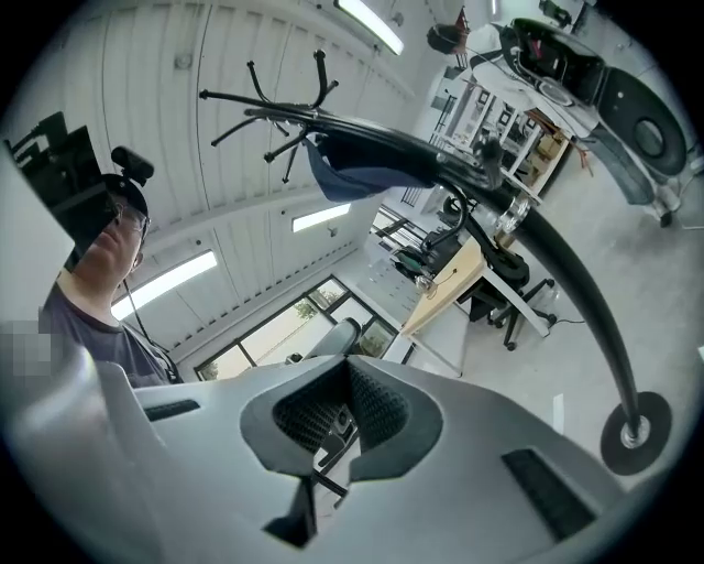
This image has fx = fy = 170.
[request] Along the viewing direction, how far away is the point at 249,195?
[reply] 5.3 ft
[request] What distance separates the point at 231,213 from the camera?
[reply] 4.6 ft
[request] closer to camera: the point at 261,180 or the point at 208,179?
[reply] the point at 208,179
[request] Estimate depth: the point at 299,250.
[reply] 10.0 ft
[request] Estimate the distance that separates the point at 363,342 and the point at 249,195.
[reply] 10.5 ft
